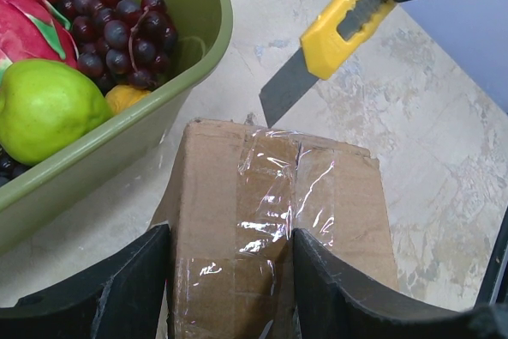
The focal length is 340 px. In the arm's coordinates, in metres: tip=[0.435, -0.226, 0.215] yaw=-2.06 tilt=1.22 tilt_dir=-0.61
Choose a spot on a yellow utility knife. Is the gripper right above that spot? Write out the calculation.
Yellow utility knife: at (352, 17)
Spot straight below the gripper: (230, 234)
Gap right in the picture ≈ 0.033 m
Gap up in the picture ≈ 0.078 m
Picture right, in the arm's axes = (cos(yaw), sin(yaw)) = (cos(-2.06), sin(-2.06)) = (-0.470, -0.883)
Picture up, in the arm's axes = (-sin(yaw), cos(yaw)) = (0.883, -0.470)
Move = gap right · picture right + gap up · picture up = 0.033 · (-0.470, -0.883) + 0.078 · (0.883, -0.470) = (0.053, -0.066) m
New position = tip + move = (0.435, -0.226) + (0.053, -0.066) = (0.488, -0.292) m
Distance to move = √(0.053² + (-0.066)²) = 0.085 m
Lined up (within 0.02 m)? 0.085 ≥ 0.02, so no
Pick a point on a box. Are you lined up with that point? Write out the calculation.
Box: at (246, 184)
Spot straight below the gripper: (230, 234)
Gap right in the picture ≈ 0.002 m
Gap up in the picture ≈ 0.018 m
Picture right, in the arm's axes = (cos(yaw), sin(yaw)) = (cos(-2.06), sin(-2.06)) = (-0.470, -0.883)
Picture up, in the arm's axes = (-sin(yaw), cos(yaw)) = (0.883, -0.470)
Move = gap right · picture right + gap up · picture up = 0.002 · (-0.470, -0.883) + 0.018 · (0.883, -0.470) = (0.015, -0.010) m
New position = tip + move = (0.435, -0.226) + (0.015, -0.010) = (0.450, -0.236) m
Distance to move = √(0.015² + (-0.010)²) = 0.018 m
Lined up (within 0.02 m)? 0.018 < 0.02, so yes
